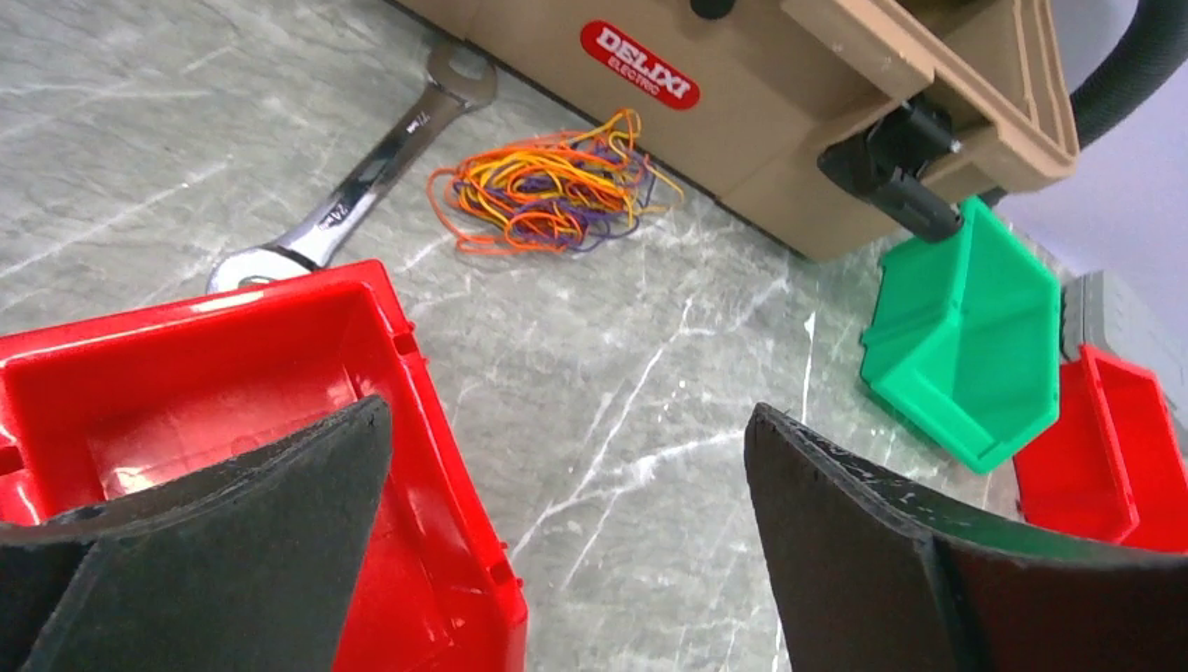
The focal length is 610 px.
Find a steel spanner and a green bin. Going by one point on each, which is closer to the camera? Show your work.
Steel spanner: at (299, 252), depth ≈ 28.6 cm
Green bin: at (942, 286), depth ≈ 43.3 cm
Comparison: 28.6 < 43.3
Closer to the camera: steel spanner
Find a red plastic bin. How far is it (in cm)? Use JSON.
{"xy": [150, 391], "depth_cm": 22.4}
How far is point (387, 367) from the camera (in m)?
0.229
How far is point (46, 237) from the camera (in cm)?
24.4
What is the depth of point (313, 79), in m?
0.321
